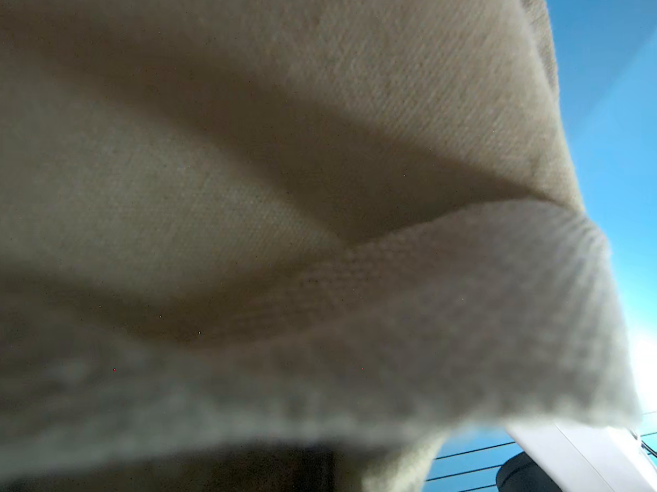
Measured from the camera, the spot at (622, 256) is 61.6 centimeters away.
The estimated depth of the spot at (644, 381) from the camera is 62.9 centimeters.
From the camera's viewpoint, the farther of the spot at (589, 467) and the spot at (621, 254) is the spot at (621, 254).
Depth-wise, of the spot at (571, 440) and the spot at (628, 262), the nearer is the spot at (571, 440).
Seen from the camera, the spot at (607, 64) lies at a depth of 58.9 centimeters.
